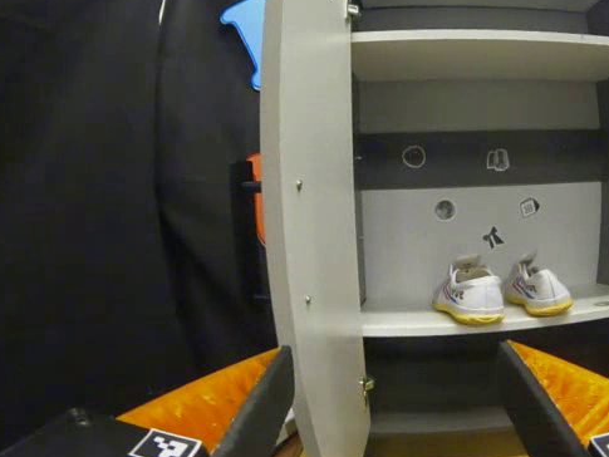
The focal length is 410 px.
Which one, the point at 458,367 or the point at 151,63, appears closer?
the point at 458,367

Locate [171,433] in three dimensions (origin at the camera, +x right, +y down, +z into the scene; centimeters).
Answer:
(-4.3, 6.8, 9.9)

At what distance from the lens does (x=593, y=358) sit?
0.592 metres

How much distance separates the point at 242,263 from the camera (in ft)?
3.395

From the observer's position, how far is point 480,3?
0.581 meters

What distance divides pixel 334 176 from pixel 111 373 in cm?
82.6

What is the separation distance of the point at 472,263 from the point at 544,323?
0.529ft

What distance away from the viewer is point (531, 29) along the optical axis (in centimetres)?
58.9

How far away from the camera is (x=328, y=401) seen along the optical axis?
340 mm

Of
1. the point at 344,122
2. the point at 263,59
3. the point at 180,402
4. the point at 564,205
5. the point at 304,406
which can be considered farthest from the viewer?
the point at 564,205

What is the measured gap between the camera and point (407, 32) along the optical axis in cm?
45.4

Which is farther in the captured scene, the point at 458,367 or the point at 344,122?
the point at 458,367

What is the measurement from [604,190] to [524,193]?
0.177 m

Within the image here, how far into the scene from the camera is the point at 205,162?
3.367 ft

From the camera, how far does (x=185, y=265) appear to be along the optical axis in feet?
3.553

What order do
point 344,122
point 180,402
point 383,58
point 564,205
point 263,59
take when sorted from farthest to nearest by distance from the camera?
point 564,205
point 383,58
point 344,122
point 263,59
point 180,402

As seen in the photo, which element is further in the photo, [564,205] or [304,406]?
[564,205]

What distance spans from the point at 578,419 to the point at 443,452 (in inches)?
26.56

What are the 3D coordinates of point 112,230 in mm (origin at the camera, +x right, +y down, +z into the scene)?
(-468, 21, 894)

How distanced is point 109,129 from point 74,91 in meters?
0.147

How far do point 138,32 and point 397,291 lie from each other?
97.0cm

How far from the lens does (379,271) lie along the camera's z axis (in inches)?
31.10

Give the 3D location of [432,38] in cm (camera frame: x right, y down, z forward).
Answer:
(15.7, -28.1, 44.7)
